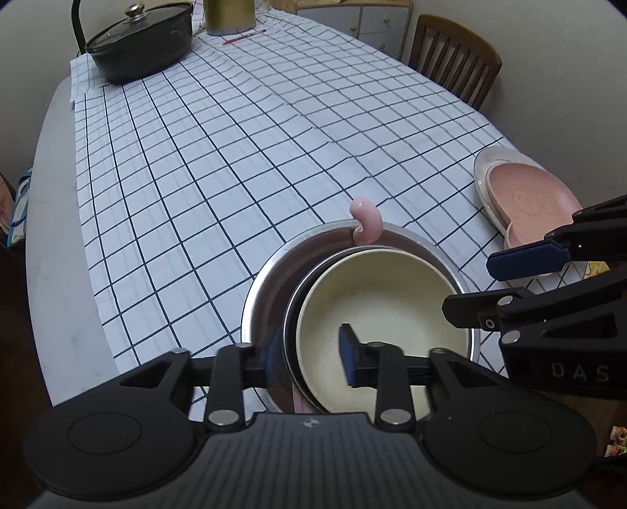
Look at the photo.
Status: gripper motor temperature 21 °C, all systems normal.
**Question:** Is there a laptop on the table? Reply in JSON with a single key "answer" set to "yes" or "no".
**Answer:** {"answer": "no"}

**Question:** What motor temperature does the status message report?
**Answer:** 21 °C

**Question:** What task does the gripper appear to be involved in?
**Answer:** It seems to be handling or stacking nested bowls on a table.

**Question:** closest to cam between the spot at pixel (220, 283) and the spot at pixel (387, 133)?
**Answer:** The spot at pixel (220, 283) is closest.

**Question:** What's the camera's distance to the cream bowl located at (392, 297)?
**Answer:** The camera is 0.172 m from the cream bowl located at (392, 297).

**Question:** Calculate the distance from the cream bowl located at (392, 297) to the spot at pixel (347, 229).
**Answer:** They're about 0.081 m apart.

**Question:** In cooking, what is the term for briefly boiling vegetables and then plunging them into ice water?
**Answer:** Blanching

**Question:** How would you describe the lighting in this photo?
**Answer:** The scene is lit by soft, fairly even indoor light that is a little dim toward the edges.

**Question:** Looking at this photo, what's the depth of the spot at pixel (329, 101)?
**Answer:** The depth is 0.402 m.

